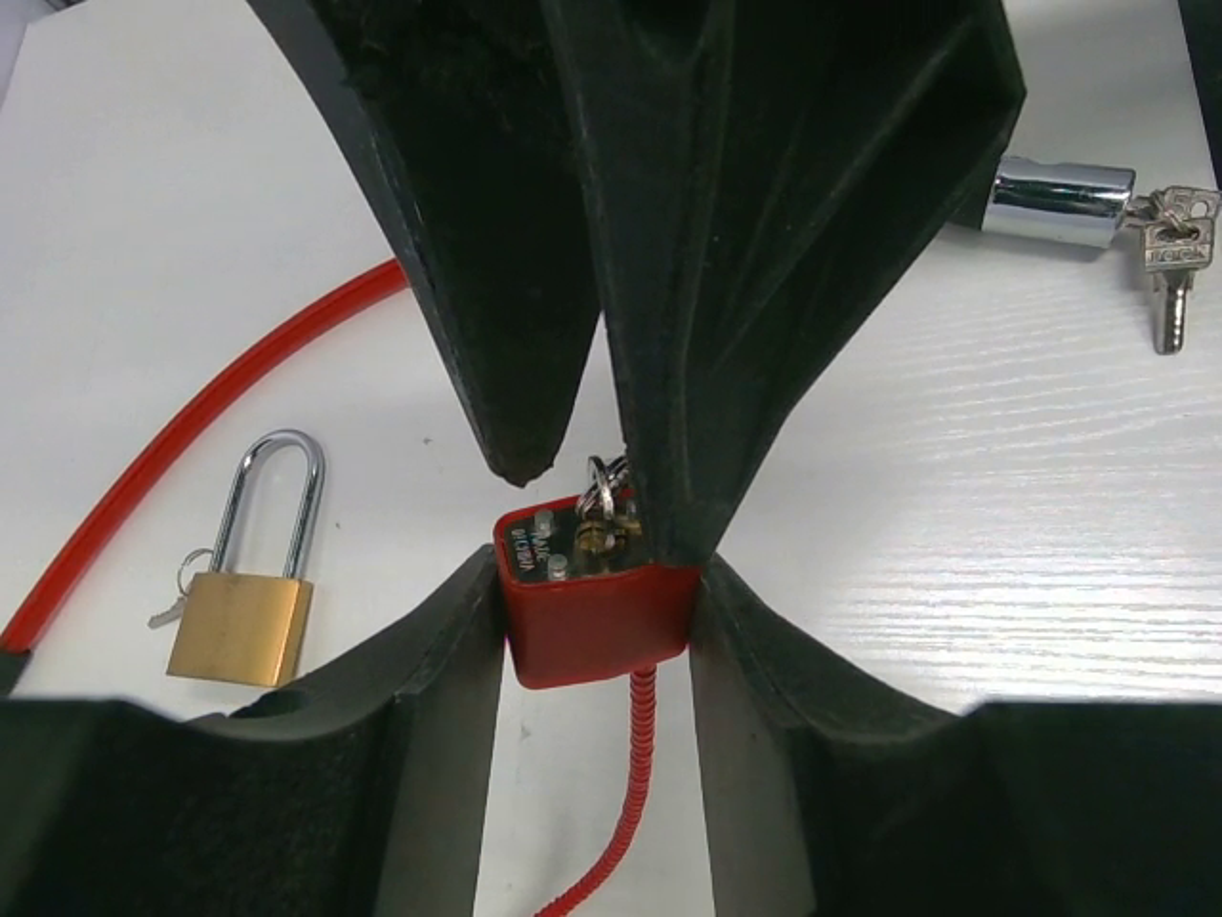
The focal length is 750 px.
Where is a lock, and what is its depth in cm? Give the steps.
Pixel: (243, 619)
Opposite edges: (229, 681), (282, 430)
Size in the image = √((282 - 229)² + (681 - 430)²) = 257 px
Physical size ≈ 11.4 cm
Depth = focal length × physical size / size in the image = 750 × 11.4 / 257 = 33.3 cm
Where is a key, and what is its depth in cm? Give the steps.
Pixel: (1177, 218)
Opposite edges: (1155, 343), (1179, 186)
Size in the image = √((1179 - 1155)² + (343 - 186)²) = 159 px
Physical size ≈ 4.7 cm
Depth = focal length × physical size / size in the image = 750 × 4.7 / 159 = 22.2 cm
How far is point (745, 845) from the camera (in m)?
0.079
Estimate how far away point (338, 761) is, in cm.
5.1
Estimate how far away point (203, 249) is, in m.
0.411
